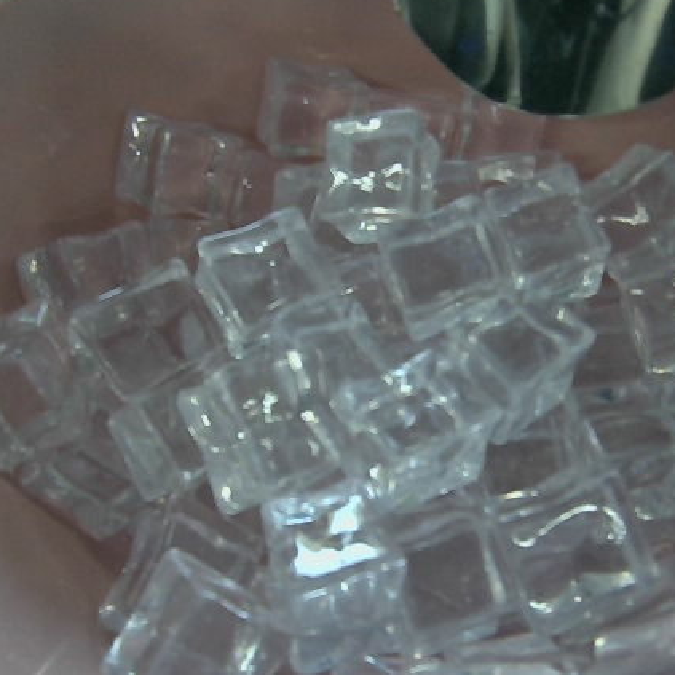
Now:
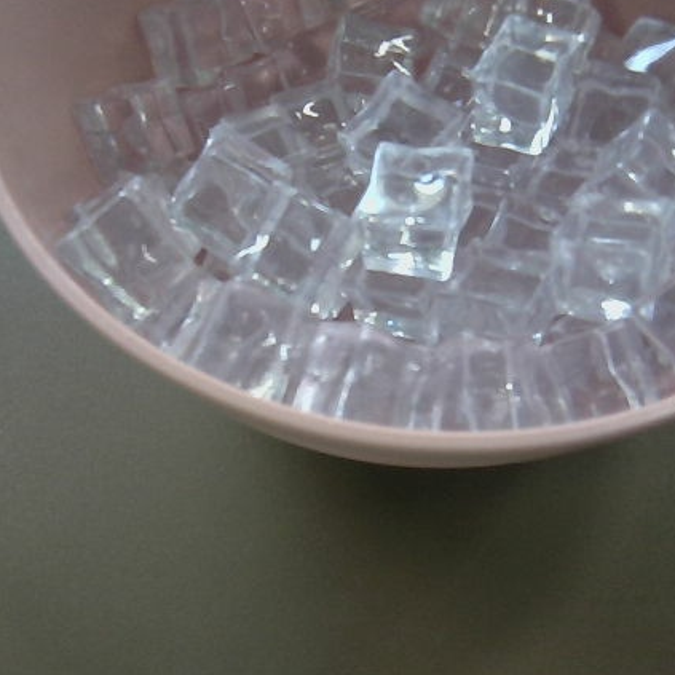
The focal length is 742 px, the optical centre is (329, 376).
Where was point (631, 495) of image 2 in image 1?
out of view
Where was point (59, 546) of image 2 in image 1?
out of view
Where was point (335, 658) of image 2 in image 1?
out of view
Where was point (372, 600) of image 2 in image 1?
out of view
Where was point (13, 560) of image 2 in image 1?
out of view
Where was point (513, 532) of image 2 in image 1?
out of view
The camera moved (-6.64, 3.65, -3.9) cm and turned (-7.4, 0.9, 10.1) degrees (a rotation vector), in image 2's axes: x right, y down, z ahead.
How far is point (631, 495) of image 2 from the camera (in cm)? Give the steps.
In image 1: out of view, so can't triangulate
Estimated depth ~ 21.8 cm
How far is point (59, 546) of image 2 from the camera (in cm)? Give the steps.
In image 1: out of view, so can't triangulate
Estimated depth ~ 22.0 cm
